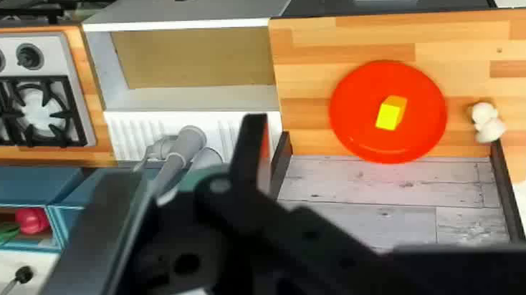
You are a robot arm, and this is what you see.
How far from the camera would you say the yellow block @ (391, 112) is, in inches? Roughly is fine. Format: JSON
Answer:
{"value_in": 32}
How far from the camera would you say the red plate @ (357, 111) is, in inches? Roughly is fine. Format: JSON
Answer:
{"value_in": 34}
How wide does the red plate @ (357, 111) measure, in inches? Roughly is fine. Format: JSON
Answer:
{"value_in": 7}
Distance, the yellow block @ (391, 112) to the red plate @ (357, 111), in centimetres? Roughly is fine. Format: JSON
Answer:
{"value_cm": 6}
